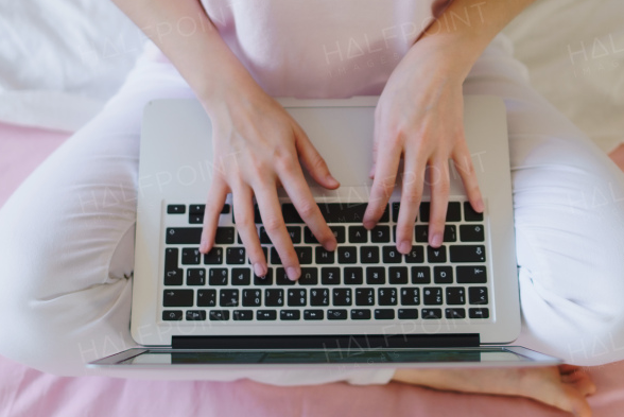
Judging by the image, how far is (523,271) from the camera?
82 cm

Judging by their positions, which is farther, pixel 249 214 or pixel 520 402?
pixel 520 402

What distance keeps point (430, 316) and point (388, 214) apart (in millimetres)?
106

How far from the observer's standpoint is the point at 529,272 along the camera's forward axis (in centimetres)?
81

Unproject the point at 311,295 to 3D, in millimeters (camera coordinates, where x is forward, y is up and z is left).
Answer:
(788, -83, 0)

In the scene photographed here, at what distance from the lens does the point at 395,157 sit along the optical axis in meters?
0.77

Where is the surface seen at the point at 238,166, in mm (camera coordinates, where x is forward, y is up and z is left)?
(762, 41, 70)

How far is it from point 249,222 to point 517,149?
293mm

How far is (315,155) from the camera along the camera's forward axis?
78 centimetres

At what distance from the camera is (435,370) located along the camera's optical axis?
0.97 m

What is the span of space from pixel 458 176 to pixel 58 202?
1.30ft

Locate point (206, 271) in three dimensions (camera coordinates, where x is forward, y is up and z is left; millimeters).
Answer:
(784, -59, 102)

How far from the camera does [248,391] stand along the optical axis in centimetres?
97

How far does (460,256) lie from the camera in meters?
0.80

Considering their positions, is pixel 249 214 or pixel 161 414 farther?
pixel 161 414

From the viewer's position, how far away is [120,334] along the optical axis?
82cm

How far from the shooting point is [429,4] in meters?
0.78

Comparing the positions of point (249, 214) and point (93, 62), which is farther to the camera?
point (93, 62)

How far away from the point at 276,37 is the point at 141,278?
27cm

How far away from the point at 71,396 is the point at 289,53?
0.48 m

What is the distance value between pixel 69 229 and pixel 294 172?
0.23 m
